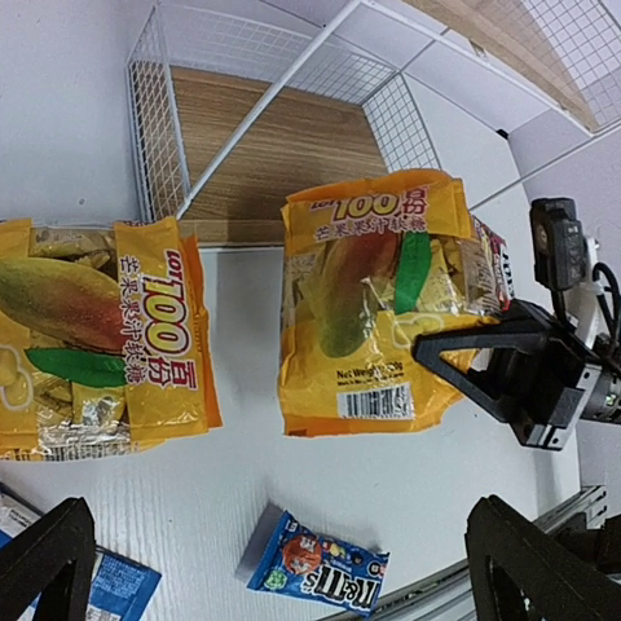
Sideways, where's the blue packet seen at (302, 563) compared to the fingertips, in m? Format: JSON Positive means right.
Answer: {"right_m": 0.014}
Estimate the camera's range to the blue packet seen at (302, 563). Use m. Format: JSON
Answer: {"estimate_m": 0.286}
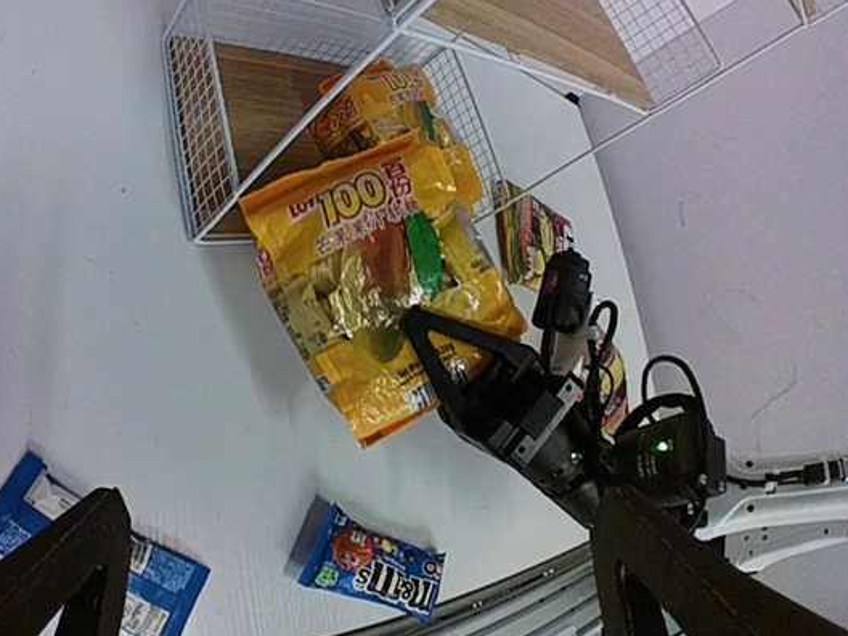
Sideways, where's the blue packet seen at (355, 561) compared to the fingertips, in m? Format: JSON Count right as positive.
Answer: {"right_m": -0.006}
Estimate the camera's range to the big yellow bag seen at (366, 235). Use m. Format: JSON
Answer: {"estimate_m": 0.327}
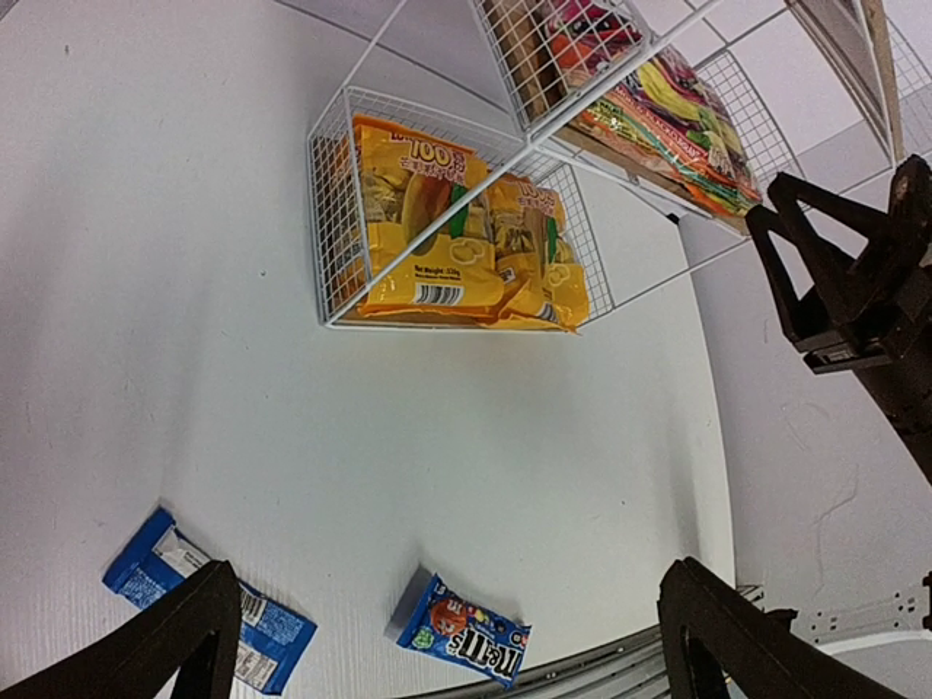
Estimate the camera's range to the blue packet seen at (452, 629). Use m. Format: JSON
Answer: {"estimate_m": 0.345}
